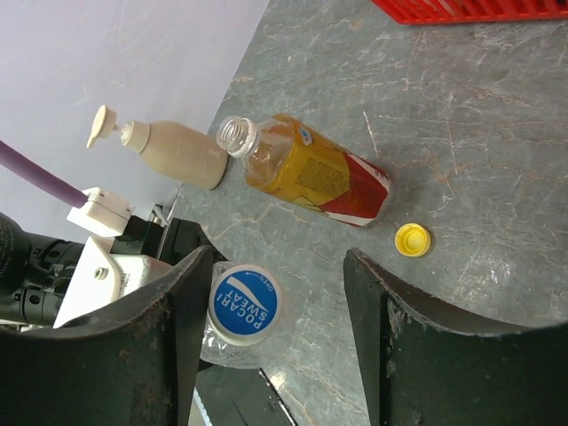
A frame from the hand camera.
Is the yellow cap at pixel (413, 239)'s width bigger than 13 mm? Yes
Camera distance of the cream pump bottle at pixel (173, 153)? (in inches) 20.9 in
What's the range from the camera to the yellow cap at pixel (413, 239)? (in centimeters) 32.2 cm
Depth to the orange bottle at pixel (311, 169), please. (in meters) 0.288 m
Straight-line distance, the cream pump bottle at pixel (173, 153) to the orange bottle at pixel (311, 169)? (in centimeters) 31.5 cm
